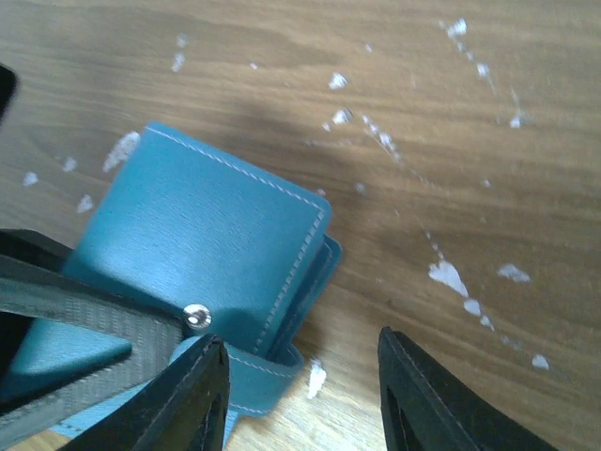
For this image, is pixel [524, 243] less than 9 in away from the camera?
Yes
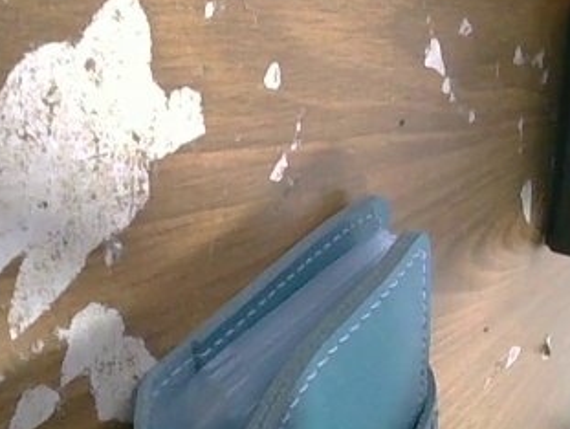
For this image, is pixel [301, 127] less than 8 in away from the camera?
Yes
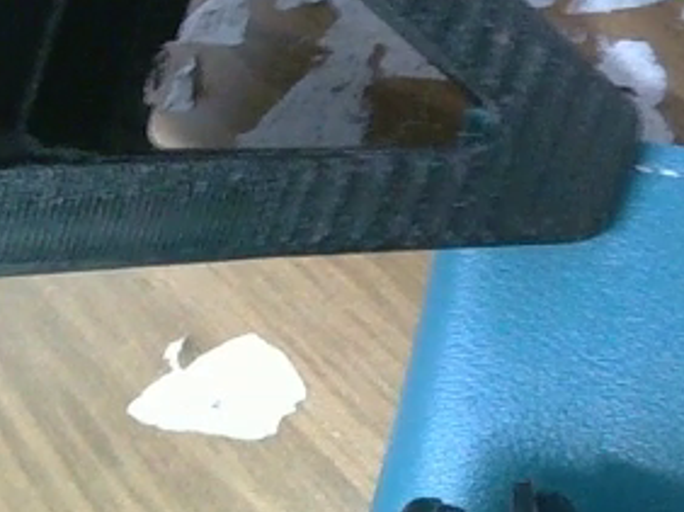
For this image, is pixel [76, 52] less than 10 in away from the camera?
Yes
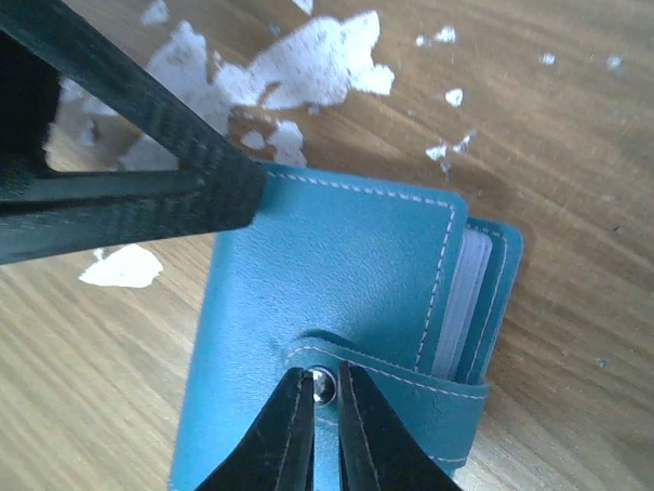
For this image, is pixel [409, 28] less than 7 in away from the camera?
Yes
